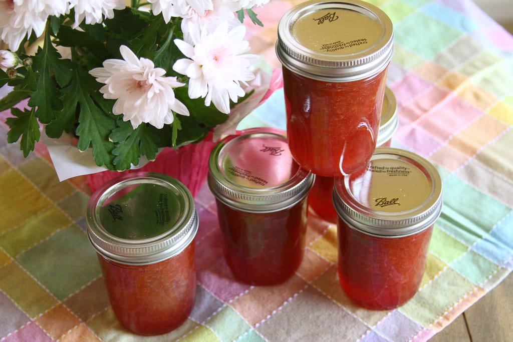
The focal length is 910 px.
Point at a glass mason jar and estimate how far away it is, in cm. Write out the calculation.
Position in the image: (145, 249)
Endpoints: (134, 174), (159, 334)
Apparent size = √((159 − 134)² + (334 − 174)²) = 162 px
Physical size ≈ 10.8 cm
Distance = focal length × physical size ÷ apparent size = 910 × 10.8 ÷ 162 = 60.7 cm
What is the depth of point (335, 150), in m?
0.59
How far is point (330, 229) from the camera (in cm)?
69.5
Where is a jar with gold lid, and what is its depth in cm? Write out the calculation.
Position in the image: (385, 227)
Endpoints: (371, 308), (401, 150)
Apparent size = √((401 − 371)² + (308 − 150)²) = 161 px
Physical size ≈ 10.8 cm
Distance = focal length × physical size ÷ apparent size = 910 × 10.8 ÷ 161 = 61.0 cm
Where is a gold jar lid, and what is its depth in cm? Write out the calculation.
Position in the image: (390, 194)
Endpoints: (335, 205), (441, 185)
Apparent size = √((441 − 335)² + (205 − 185)²) = 108 px
Physical size ≈ 7.2 cm
Distance = focal length × physical size ÷ apparent size = 910 × 7.2 ÷ 108 = 60.7 cm
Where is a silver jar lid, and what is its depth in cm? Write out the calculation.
Position in the image: (142, 218)
Endpoints: (87, 225), (196, 212)
Apparent size = √((196 − 87)² + (225 − 212)²) = 110 px
Physical size ≈ 7.3 cm
Distance = focal length × physical size ÷ apparent size = 910 × 7.3 ÷ 110 = 60.4 cm
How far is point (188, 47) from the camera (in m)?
0.54
